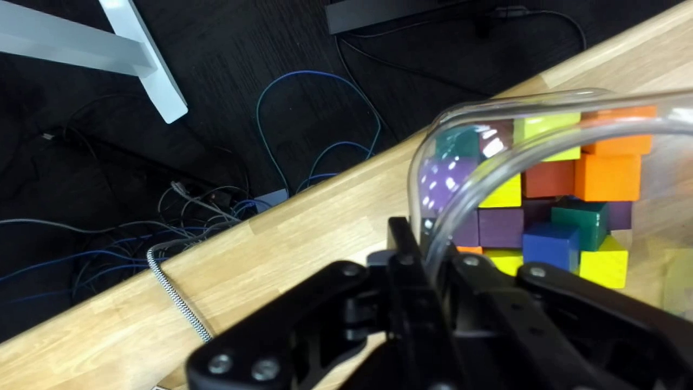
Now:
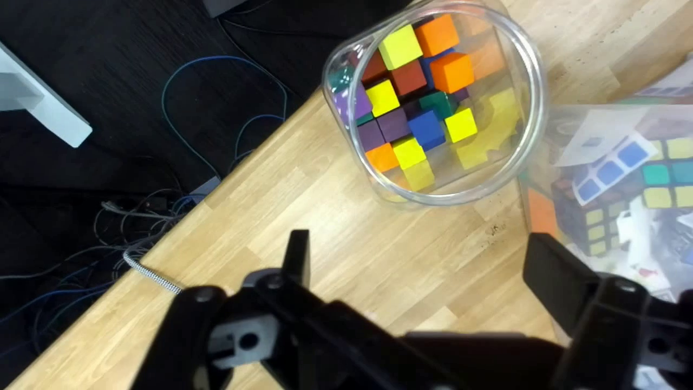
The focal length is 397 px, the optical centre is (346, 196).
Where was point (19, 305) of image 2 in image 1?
[72, 252]
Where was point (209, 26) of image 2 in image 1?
[325, 41]
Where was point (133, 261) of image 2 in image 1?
[154, 262]
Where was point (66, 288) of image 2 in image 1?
[115, 251]
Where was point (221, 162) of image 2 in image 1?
[295, 176]
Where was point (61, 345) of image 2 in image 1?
[58, 325]
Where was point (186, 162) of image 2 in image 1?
[261, 166]
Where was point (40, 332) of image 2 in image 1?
[80, 284]
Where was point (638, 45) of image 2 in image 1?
out of view
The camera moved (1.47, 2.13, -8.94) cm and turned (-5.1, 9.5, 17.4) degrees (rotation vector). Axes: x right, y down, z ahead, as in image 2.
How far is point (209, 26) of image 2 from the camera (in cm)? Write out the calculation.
Match in image 1: (325, 41)
Lens distortion: small
Without the rotation = (325, 41) rotated by (5.1, -9.5, -17.4) degrees = (202, 18)
Disparity in y = 18 - 26 = -8 px, too small to triangulate
Estimated depth ≈ 104.2 cm
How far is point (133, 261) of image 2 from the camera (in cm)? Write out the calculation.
Match in image 1: (154, 262)
Lens distortion: small
Without the rotation = (154, 262) rotated by (5.1, -9.5, -17.4) degrees = (97, 300)
Disparity in y = 300 - 261 = 39 px
Pixels from centre = 300 - 196 = 104 px
Depth = (focal length · move down - pixels from centre · move ahead) / disparity = (397 · 2.13 - 104 · (-8.94)) / 39 = (845.61 - (-929.76)) / 39 = 1775.37 / 39 = 45.5 cm
